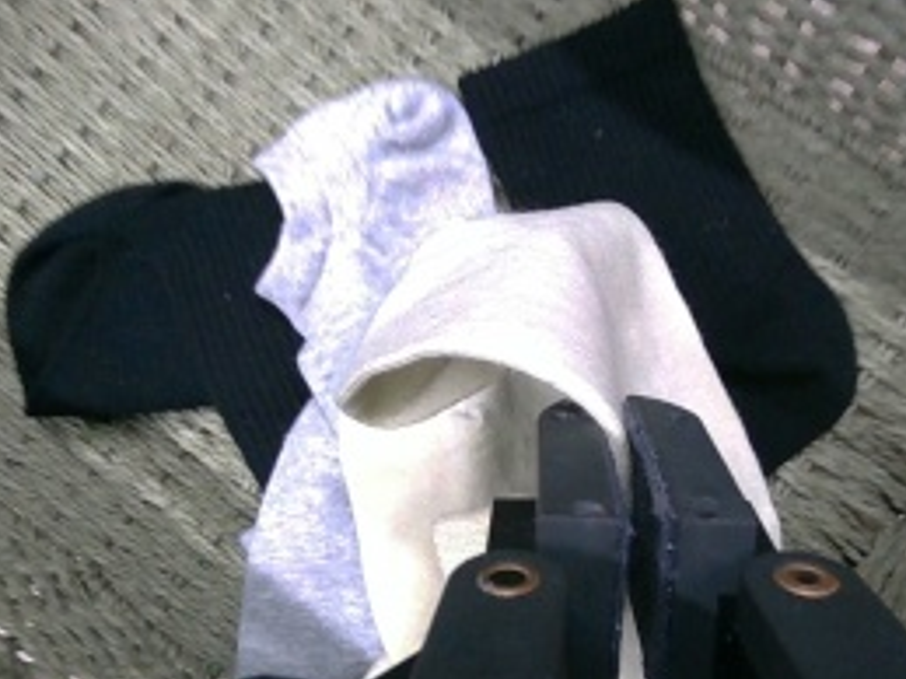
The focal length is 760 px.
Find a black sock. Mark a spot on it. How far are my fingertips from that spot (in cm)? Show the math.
Where the fingertips would meet: at (604, 456), depth ≈ 11.2 cm
Black sock: at (145, 334), depth ≈ 22.9 cm
Forward = object depth - fingertip depth = 22.9 - 11.2 = 11.7 cm
Right of the fingertips ≈ -12.9 cm
Down from the fingertips ≈ -3.0 cm
Distance = √(forward² + right² + down²) = √(11.7² + (-12.9)² + (-3.0)²) = 17.7 cm
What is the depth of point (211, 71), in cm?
25.4
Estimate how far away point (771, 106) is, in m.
0.24
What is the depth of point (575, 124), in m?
0.24
